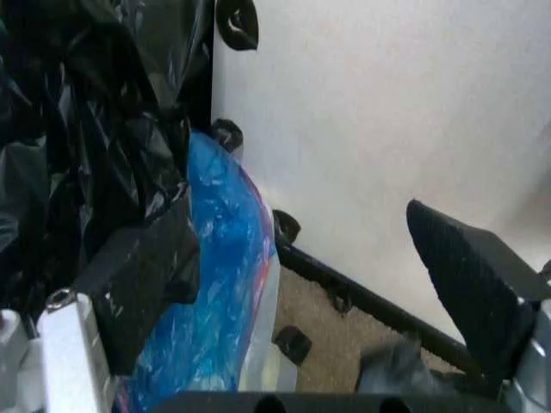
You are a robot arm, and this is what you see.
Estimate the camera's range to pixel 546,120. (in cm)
30.8cm
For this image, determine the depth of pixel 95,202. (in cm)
26.7cm
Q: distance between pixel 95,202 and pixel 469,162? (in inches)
17.3in
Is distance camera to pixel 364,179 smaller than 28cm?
no
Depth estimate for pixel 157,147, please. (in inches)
11.8in
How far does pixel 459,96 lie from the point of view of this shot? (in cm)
32.7cm
